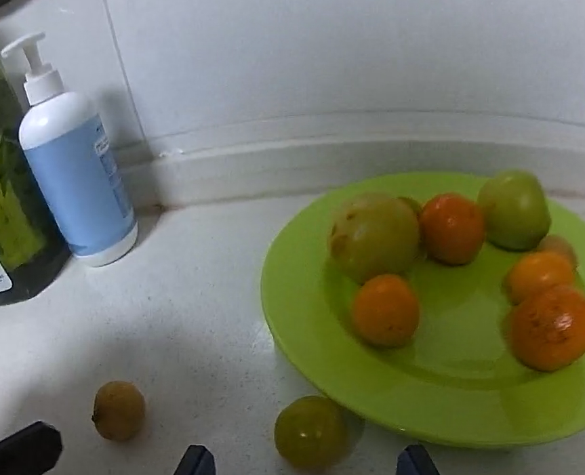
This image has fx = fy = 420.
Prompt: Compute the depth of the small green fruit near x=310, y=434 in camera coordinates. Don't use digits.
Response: Fourteen centimetres.

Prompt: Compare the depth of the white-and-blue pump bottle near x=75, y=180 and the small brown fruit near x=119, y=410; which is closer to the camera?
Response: The small brown fruit.

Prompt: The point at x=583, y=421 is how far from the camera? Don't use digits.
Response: Thirteen centimetres.

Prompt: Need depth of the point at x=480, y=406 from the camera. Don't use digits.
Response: Fifteen centimetres.

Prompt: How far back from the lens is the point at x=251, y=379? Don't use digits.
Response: Twenty centimetres.

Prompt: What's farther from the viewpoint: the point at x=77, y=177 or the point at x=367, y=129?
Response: The point at x=367, y=129.

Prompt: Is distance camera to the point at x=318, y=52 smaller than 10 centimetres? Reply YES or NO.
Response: NO.

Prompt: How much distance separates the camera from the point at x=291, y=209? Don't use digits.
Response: Thirty-three centimetres.

